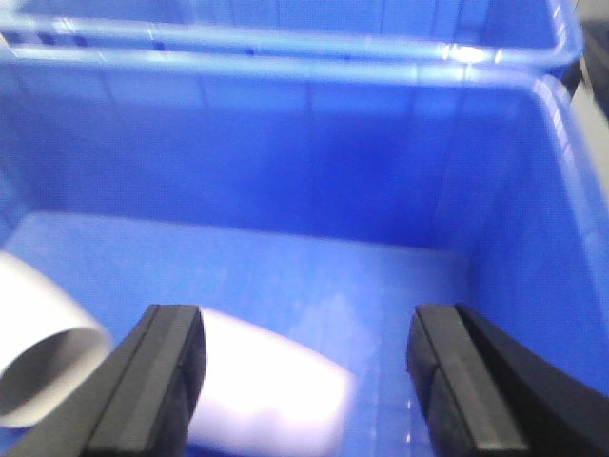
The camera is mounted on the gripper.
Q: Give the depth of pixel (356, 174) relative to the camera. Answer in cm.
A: 33.9
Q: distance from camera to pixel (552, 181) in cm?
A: 23.9
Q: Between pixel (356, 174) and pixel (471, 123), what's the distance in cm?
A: 8.5
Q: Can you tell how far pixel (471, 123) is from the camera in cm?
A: 29.4
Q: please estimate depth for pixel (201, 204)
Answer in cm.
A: 39.2
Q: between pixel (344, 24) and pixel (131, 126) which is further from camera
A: pixel (344, 24)
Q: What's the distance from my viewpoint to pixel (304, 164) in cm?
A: 34.0
